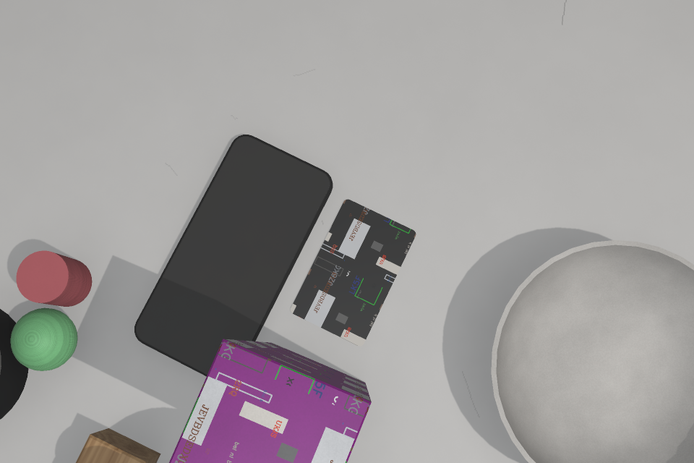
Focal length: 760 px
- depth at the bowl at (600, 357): 49 cm.
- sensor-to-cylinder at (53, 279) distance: 47 cm.
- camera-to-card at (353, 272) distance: 51 cm.
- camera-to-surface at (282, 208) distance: 51 cm.
